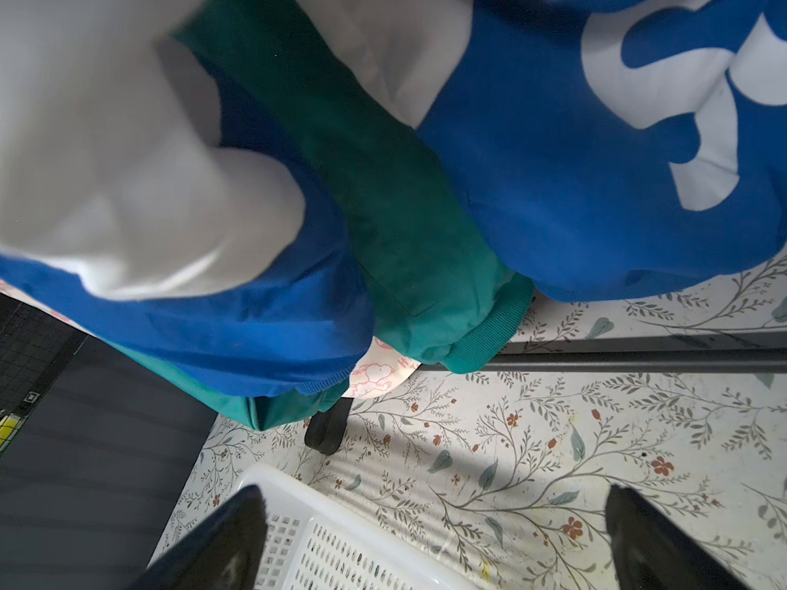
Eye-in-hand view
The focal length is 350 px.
> Where's the white basket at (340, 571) relative to the claw, left or right?
To bring the tool in line with the white basket, nudge it left.
> In the tool frame, what's the up-or-down component of the offset to the white basket from the tool axis, in millimeters?
Seen from the wrist camera, the white basket sits off the gripper axis vertically, at 344mm down.
> Along the line the hand is pointing, how far ahead of the fingertips does the white basket lie, in millimeters?
The remaining forward travel before the fingers are even with the white basket is 169mm.
